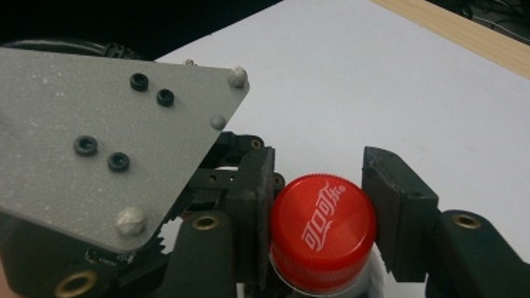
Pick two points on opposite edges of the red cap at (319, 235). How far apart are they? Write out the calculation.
Physical size ≈ 3.3 cm
Endpoints: (271, 235), (375, 235)
Size in the image = 375 - 271 = 104 px
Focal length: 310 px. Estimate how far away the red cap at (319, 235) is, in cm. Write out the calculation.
Distance from the camera = focal length × physical size / size in the image = 310 × 3.3 / 104 = 9.8 cm
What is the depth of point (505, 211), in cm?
27.5
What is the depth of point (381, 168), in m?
0.10
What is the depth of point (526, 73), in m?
0.41
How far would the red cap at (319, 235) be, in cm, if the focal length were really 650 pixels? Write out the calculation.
Distance from the camera = focal length × physical size / size in the image = 650 × 3.3 / 104 = 20.6 cm
